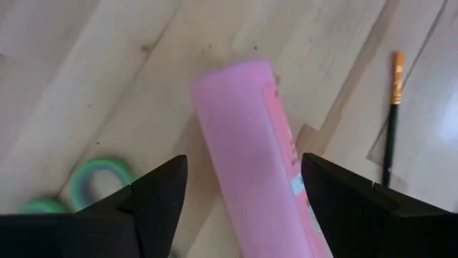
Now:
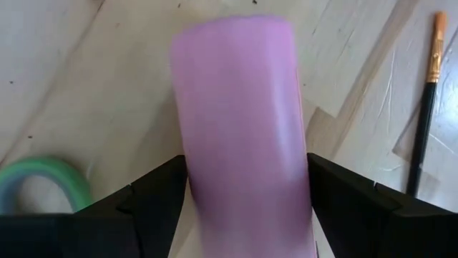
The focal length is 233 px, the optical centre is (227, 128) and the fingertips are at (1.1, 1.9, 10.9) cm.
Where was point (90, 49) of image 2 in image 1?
[141, 83]
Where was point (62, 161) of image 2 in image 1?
[121, 160]
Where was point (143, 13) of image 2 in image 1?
[178, 58]
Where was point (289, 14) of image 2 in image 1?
[281, 55]
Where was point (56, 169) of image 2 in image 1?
[117, 165]
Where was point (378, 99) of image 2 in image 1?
[353, 117]
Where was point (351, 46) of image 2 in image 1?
[330, 76]
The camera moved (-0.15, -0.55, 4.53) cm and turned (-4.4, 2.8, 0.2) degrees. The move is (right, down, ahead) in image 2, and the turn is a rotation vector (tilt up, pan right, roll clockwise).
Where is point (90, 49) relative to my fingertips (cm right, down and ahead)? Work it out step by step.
In image 1: (141, 83)
Lens distortion: small
With the camera's turn undone = (141, 83) rotated by (4.4, -2.8, -0.2) degrees = (126, 63)
Shift in x = 126 - 90 = 36 px
Pixels from centre = 126 - 227 = -101 px
Depth = (focal length * move right - pixels from centre * move ahead) / shift = (233 * (-0.15) - (-101) * 4.53) / 36 = (-34.95 - (-457.53)) / 36 = 422.58 / 36 = 11.7 cm
Right of the camera = (x - centre x) * depth / focal length = (90 - 227) * 11.7 / 233 = -6.9 cm
Down from the camera = (y - centre y) * depth / focal length = (49 - 128) * 11.7 / 233 = -4.0 cm
From the fingertips = (right, down, depth) - fingertips = (-6.9, -4.0, 11.7) - (1.1, 1.9, 10.9) = (-8.0, -5.9, 0.8) cm
Is that point where the fingertips would close? no
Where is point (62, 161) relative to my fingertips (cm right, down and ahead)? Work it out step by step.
In image 1: (121, 160)
Lens distortion: small
With the camera's turn undone = (121, 160) rotated by (4.4, -2.8, -0.2) degrees = (108, 143)
Shift in x = 108 - 62 = 46 px
Pixels from centre = 108 - 227 = -119 px
Depth = (focal length * move right - pixels from centre * move ahead) / shift = (233 * (-0.15) - (-119) * 4.53) / 46 = (-34.95 - (-539.07)) / 46 = 504.12 / 46 = 11.0 cm
Right of the camera = (x - centre x) * depth / focal length = (62 - 227) * 11.0 / 233 = -7.8 cm
Down from the camera = (y - centre y) * depth / focal length = (161 - 128) * 11.0 / 233 = 1.6 cm
From the fingertips = (right, down, depth) - fingertips = (-7.8, 1.6, 11.0) - (1.1, 1.9, 10.9) = (-8.9, -0.3, 0.1) cm
Is that point where the fingertips would close? no
